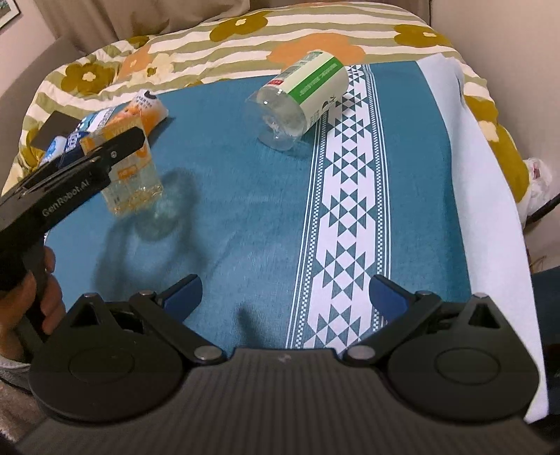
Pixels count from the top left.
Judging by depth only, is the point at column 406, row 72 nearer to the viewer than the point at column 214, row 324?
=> No
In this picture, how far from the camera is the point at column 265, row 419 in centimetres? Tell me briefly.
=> It's about 3.7 cm away.
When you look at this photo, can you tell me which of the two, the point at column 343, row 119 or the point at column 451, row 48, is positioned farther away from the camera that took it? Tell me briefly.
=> The more distant is the point at column 451, row 48.
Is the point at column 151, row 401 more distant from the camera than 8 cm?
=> No
